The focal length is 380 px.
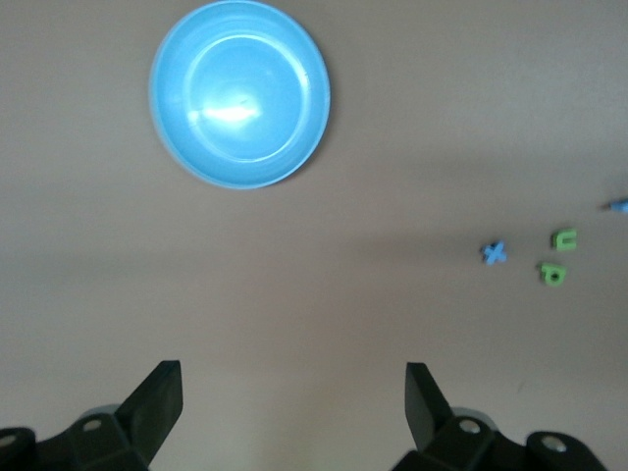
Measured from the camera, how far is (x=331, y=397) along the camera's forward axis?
54.1 cm

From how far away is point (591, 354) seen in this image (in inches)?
20.13

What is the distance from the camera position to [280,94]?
1.436 ft

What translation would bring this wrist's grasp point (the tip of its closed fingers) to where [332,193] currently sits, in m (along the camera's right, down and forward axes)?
(0.029, -0.119, 0.303)

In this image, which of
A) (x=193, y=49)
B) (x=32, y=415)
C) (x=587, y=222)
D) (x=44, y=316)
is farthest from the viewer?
(x=32, y=415)

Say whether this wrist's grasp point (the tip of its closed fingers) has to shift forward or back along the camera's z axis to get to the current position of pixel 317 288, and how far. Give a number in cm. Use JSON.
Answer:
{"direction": "forward", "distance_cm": 33.5}

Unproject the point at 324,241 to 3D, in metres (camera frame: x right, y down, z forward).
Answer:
(0.009, 0.003, 0.483)

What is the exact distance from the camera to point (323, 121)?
1.385 ft

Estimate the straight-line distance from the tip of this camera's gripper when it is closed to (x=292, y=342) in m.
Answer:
0.36

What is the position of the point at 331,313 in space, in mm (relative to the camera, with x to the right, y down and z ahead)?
(19, 98, 507)

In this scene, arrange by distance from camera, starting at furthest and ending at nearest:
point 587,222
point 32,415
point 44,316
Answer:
1. point 32,415
2. point 44,316
3. point 587,222

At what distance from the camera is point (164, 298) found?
0.51 m

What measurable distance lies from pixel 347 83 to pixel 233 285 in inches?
11.32

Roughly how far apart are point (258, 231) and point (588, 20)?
440mm

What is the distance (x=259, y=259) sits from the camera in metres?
0.49

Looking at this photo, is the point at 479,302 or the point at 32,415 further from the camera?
the point at 32,415

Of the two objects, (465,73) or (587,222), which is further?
(587,222)

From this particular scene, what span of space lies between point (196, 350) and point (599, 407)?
22.45 inches

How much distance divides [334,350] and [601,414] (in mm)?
390

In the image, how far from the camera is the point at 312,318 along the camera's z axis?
510 mm

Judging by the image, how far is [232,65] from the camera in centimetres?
43.1

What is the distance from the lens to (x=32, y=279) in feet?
1.67

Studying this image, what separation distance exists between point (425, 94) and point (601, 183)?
243mm

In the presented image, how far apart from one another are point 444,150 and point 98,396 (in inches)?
23.16

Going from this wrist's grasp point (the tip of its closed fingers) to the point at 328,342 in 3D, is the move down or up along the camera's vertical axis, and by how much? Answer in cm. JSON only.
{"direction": "down", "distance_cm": 7.9}

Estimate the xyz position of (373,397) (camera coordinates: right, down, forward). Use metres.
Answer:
(0.080, 0.225, 0.539)

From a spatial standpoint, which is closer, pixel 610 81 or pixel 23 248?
pixel 610 81
